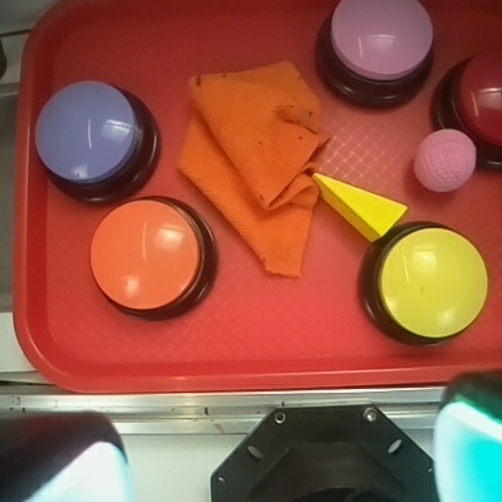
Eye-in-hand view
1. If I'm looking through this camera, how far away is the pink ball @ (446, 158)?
About 10.7 in
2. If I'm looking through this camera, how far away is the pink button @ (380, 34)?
About 10.6 in
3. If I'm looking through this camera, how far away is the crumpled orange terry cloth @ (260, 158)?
About 10.9 in
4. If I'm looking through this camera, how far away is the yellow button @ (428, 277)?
About 10.7 in
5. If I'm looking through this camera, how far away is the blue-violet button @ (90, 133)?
About 10.5 in
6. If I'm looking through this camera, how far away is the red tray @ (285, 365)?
About 11.6 in
